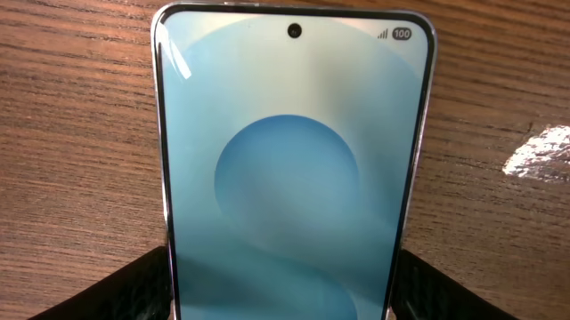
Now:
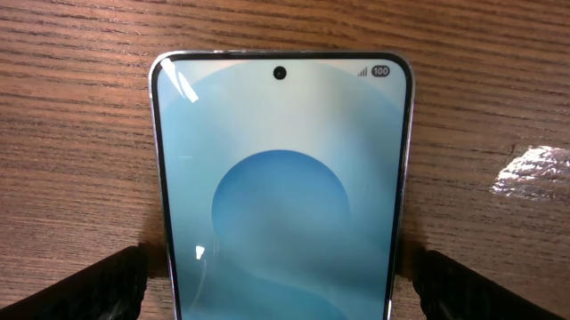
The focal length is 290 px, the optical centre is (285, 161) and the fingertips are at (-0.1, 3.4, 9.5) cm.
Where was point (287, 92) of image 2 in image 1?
[301, 54]
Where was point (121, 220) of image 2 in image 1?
[118, 185]
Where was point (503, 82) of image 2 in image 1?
[527, 55]
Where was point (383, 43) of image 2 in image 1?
[403, 6]
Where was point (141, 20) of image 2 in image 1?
out of view
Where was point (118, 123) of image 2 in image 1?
[119, 81]
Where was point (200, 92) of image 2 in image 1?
[208, 49]
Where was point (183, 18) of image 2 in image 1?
out of view
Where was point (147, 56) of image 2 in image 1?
[151, 8]
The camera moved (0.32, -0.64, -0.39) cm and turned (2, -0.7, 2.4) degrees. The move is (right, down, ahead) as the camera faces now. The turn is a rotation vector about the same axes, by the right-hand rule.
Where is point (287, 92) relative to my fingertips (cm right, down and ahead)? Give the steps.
Same point in image 1: (301, 54)
Lens distortion: small
Corrected for the turn = (301, 54) rotated by (-2, 0.7, -2.4) degrees = (300, 65)
Parallax in y = 65 - 92 = -27 px
Pixels from centre = 65 - 161 = -96 px
Depth = (focal length * move down - pixels from centre * move ahead) / parallax = (290 * (-0.64) - (-96) * (-0.39)) / (-27) = (-185.6 - 37.44) / (-27) = -223.04 / (-27) = 8.3 cm
Right of the camera = (x - centre x) * depth / focal length = (287 - 285) * 8.3 / 290 = 0.1 cm
Down from the camera = (y - centre y) * depth / focal length = (92 - 161) * 8.3 / 290 = -2.0 cm
Offset = (right, down, depth) - fingertips = (0.1, -2.0, 8.3) - (-0.1, 3.4, 9.5) = (0.2, -5.4, -1.2) cm
Would the fingertips close on that exact spot? no
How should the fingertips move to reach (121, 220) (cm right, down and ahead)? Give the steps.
Same point in image 1: (118, 185)
Lens distortion: small
Corrected for the turn = (118, 185) rotated by (-2, 0.7, -2.4) degrees = (123, 202)
Parallax in y = 202 - 220 = -18 px
Pixels from centre = 202 - 161 = 41 px
Depth = (focal length * move down - pixels from centre * move ahead) / parallax = (290 * (-0.64) - 41 * (-0.39)) / (-18) = (-185.6 - (-15.99)) / (-18) = -169.61 / (-18) = 9.4 cm
Right of the camera = (x - centre x) * depth / focal length = (121 - 285) * 9.4 / 290 = -5.3 cm
Down from the camera = (y - centre y) * depth / focal length = (220 - 161) * 9.4 / 290 = 1.9 cm
Offset = (right, down, depth) - fingertips = (-5.3, 1.9, 9.4) - (-0.1, 3.4, 9.5) = (-5.2, -1.5, -0.1) cm
Would the fingertips close on that exact spot? no
